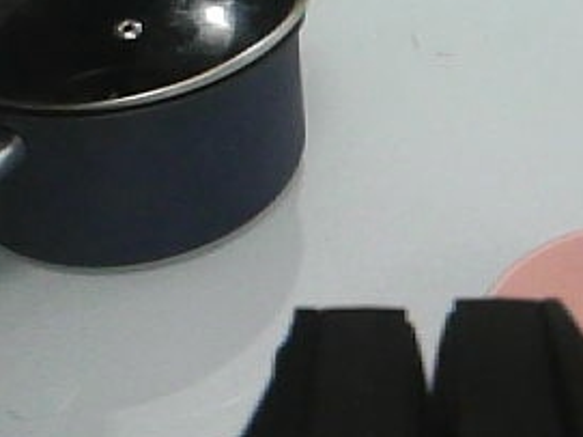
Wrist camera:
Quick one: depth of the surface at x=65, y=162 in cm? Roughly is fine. 42 cm
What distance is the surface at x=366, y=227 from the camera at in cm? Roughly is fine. 47 cm
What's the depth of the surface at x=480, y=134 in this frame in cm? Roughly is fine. 52 cm
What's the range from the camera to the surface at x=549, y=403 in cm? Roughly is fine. 10 cm
